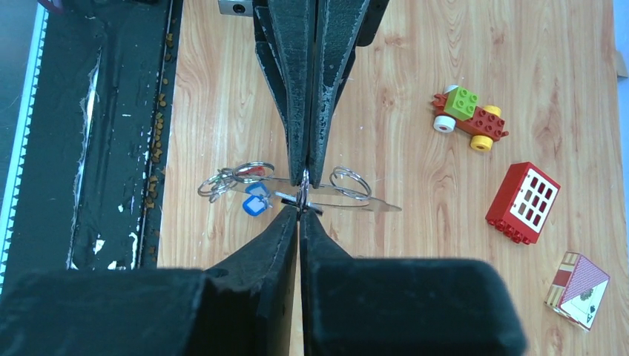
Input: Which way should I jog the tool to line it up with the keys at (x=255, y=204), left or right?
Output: Left.
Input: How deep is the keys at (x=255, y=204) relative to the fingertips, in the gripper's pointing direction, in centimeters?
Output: About 13.2 centimeters.
